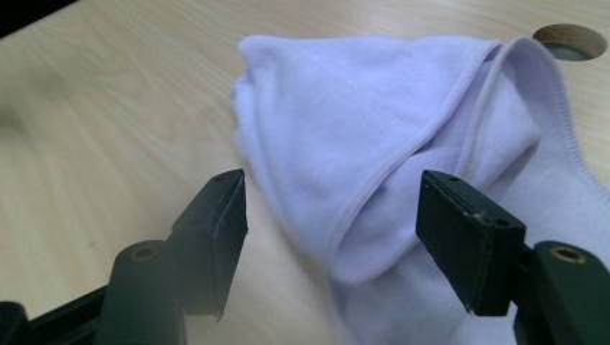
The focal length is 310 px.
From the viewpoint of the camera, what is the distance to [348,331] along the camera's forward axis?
157 millimetres

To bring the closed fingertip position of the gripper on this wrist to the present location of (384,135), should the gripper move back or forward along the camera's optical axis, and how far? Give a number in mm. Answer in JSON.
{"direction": "forward", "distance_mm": 41}

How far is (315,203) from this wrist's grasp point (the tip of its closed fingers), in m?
0.038

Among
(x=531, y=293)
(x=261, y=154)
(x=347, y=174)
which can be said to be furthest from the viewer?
(x=261, y=154)

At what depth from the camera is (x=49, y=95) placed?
12.86 inches

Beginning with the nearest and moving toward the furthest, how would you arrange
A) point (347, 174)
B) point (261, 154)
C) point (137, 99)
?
point (347, 174), point (261, 154), point (137, 99)

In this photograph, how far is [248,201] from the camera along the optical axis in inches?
8.35

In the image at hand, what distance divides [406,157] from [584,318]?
9.4 cm

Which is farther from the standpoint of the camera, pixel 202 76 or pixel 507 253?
pixel 202 76

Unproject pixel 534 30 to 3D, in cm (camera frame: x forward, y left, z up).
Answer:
(26.4, -19.6, 12.1)

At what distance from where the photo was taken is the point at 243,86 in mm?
241

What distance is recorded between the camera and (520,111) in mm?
152

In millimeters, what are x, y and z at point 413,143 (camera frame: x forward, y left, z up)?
(140, -49, 13)

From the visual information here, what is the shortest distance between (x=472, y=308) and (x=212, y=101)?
0.257 m

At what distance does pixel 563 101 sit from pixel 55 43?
1.723 ft

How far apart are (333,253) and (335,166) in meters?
0.045

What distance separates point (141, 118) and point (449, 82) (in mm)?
252

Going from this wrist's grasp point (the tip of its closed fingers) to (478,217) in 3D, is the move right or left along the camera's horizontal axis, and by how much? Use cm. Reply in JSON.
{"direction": "right", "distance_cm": 3.1}

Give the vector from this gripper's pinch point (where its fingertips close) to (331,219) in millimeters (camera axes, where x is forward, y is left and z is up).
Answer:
(20, -3, -13)

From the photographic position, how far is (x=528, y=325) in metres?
0.062

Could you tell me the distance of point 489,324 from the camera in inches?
5.41

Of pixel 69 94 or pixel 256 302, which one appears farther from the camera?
pixel 69 94

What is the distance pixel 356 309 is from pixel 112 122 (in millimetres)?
264

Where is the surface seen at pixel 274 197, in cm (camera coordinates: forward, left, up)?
(18.5, 1.8, -1.5)

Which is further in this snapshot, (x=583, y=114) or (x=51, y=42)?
(x=51, y=42)

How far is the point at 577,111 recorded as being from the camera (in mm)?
212

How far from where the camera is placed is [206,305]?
7.2 centimetres
